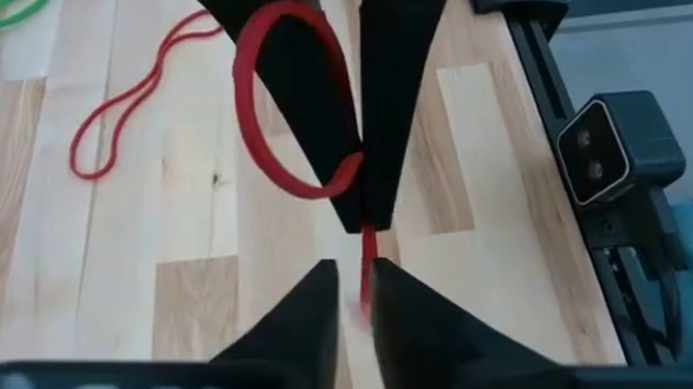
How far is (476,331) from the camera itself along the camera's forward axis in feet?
0.23

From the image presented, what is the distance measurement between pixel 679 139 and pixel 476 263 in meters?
1.27

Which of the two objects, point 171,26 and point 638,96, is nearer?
point 638,96

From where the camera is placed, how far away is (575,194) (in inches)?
9.54

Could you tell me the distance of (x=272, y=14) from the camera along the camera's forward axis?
0.08m

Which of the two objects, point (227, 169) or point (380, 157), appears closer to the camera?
point (380, 157)

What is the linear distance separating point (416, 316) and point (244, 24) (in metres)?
0.06

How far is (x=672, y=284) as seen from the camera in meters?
0.21

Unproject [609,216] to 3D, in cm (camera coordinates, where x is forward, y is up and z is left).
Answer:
(24.3, -1.2, -13.7)

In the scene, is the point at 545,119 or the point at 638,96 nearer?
the point at 638,96

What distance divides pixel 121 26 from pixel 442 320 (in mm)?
336

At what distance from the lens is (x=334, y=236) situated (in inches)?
9.76

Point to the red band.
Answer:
(365, 265)

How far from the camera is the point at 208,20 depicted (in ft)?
1.04

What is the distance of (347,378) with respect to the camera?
21.7cm

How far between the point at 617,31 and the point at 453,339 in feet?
5.26

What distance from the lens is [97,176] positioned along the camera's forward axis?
26.5cm

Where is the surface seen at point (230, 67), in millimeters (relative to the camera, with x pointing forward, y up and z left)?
(300, 86, 79)
